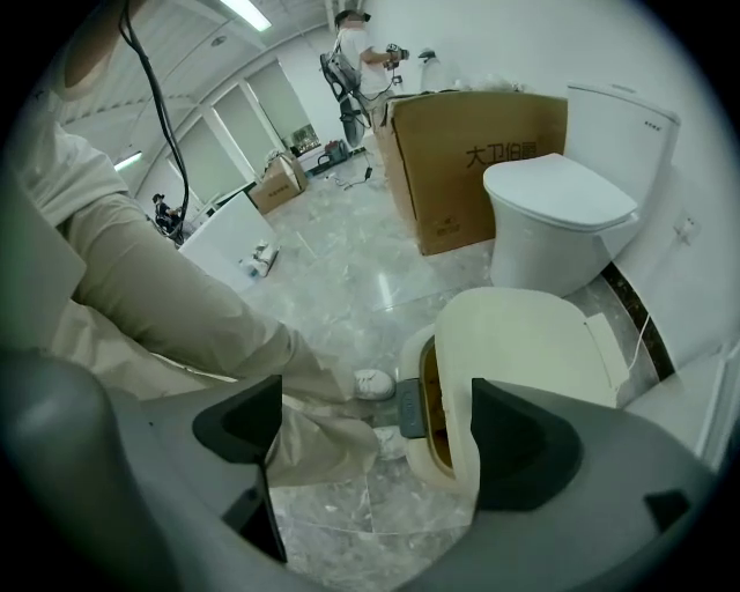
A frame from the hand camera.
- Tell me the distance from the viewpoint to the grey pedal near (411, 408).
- Approximately 0.174 m
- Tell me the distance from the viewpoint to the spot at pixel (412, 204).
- Approximately 0.620 m
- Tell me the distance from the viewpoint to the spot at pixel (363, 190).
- Approximately 1.568 m
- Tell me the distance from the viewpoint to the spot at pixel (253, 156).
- Approximately 2.624 m
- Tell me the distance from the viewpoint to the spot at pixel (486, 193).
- Approximately 0.572 m
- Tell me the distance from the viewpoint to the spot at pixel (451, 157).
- Approximately 0.473 m
